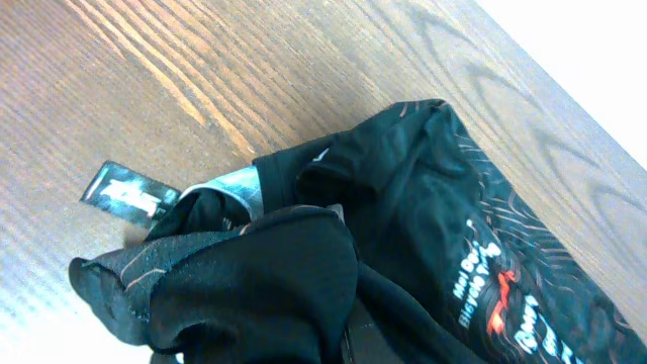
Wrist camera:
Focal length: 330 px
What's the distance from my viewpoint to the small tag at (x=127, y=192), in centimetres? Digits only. 21.4
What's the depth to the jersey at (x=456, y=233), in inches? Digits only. 11.0
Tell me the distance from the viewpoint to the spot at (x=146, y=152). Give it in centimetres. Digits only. 22.5
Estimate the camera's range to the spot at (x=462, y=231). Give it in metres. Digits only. 0.281
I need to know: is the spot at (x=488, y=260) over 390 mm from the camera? no
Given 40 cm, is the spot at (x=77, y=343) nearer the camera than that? yes
